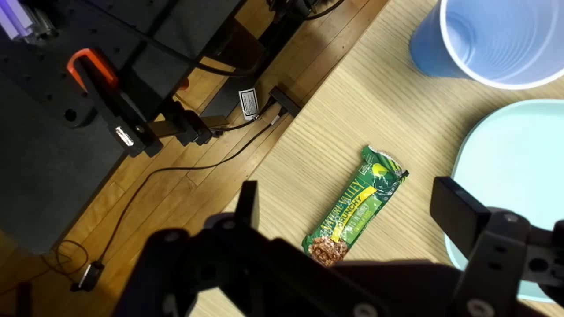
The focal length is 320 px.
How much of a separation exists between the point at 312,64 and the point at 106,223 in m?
0.93

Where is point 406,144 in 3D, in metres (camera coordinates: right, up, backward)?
(0.122, 0.010, -0.321)

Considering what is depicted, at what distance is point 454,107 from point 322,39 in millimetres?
805

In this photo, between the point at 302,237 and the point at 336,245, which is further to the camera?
the point at 302,237

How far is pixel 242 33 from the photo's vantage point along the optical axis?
0.71m

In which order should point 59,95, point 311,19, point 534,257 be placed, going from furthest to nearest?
1. point 311,19
2. point 59,95
3. point 534,257

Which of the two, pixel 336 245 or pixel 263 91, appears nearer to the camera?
pixel 336 245

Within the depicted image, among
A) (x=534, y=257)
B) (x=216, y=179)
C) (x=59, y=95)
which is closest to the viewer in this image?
(x=534, y=257)

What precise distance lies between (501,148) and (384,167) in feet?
0.38

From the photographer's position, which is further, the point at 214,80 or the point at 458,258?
the point at 214,80

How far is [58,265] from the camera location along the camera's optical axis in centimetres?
122.4

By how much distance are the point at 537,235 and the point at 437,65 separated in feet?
0.57

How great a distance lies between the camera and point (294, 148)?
331 mm

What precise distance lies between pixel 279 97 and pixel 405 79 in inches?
29.38

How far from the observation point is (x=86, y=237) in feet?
3.92

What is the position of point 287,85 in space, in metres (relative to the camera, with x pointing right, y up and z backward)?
(0.010, 0.232, -1.076)

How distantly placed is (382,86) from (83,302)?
1428 millimetres

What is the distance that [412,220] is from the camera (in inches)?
13.12

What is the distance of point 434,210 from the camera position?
0.16 m

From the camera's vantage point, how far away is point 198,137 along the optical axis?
1.279 ft

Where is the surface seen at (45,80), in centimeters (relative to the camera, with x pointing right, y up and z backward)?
(-22.0, 6.8, -29.5)

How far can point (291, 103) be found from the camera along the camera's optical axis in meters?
1.03

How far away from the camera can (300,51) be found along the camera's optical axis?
1057mm
